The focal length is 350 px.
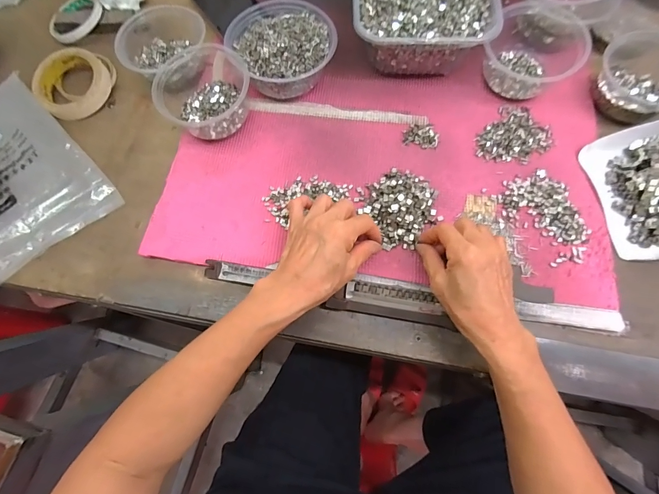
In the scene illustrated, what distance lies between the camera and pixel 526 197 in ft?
1.346

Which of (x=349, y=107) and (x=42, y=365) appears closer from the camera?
(x=349, y=107)

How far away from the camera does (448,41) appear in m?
0.406

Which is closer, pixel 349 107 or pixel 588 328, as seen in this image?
pixel 588 328

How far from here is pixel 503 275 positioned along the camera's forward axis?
32.2 centimetres

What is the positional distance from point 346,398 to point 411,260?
29.7 centimetres

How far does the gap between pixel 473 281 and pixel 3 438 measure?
0.528 meters

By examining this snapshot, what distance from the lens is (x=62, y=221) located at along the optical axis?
418 millimetres

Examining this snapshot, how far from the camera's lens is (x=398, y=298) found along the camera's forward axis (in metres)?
0.369

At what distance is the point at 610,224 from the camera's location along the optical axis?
1.358 ft

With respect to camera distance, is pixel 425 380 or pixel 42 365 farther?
pixel 425 380

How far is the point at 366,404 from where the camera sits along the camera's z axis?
0.856 m

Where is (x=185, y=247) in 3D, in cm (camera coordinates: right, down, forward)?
(-16.7, 0.1, 39.9)

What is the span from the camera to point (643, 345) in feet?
1.216

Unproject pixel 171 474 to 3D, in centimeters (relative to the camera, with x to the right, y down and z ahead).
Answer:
(-36.0, 51.5, 78.8)

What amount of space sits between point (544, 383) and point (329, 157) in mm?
321

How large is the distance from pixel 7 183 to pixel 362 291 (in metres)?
0.473

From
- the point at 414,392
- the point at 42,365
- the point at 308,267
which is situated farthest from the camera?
the point at 414,392

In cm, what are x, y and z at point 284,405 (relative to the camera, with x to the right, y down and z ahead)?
(-6.9, 24.2, 53.5)

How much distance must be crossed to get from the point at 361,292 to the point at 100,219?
32.4 cm

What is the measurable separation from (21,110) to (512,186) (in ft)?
2.089

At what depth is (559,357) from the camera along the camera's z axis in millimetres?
365

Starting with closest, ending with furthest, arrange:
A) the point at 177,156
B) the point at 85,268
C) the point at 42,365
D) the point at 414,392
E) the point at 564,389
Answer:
the point at 564,389, the point at 85,268, the point at 177,156, the point at 42,365, the point at 414,392
